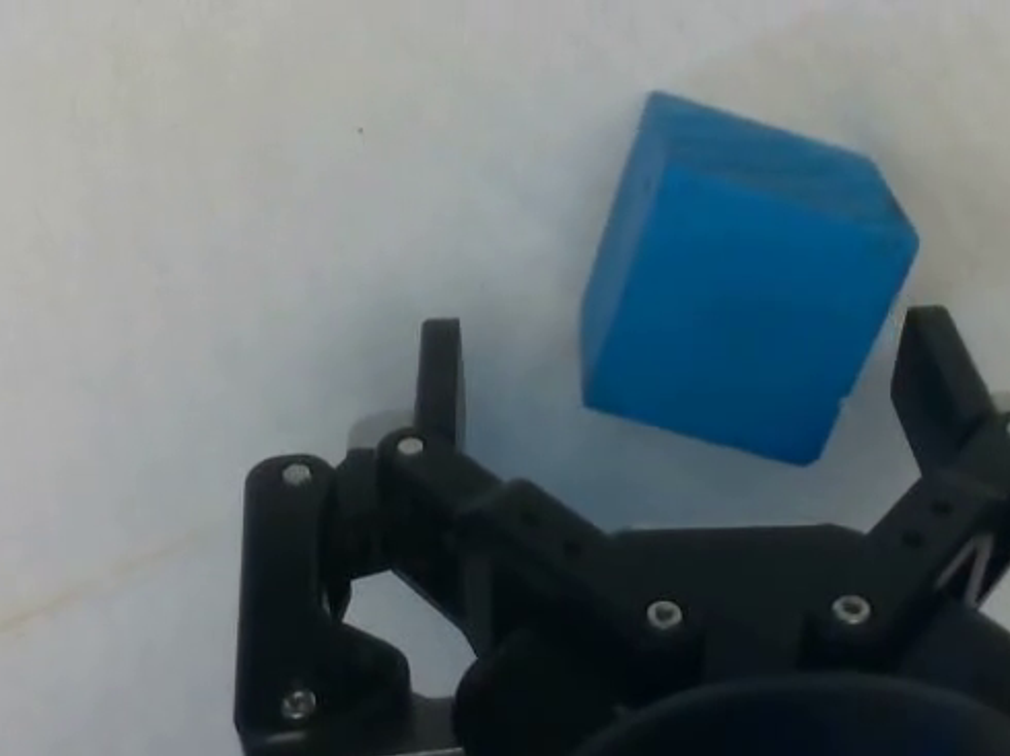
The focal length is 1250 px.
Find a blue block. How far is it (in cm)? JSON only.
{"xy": [759, 246], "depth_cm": 21.5}
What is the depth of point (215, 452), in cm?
30.4
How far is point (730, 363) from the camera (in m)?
0.23
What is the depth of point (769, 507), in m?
0.31
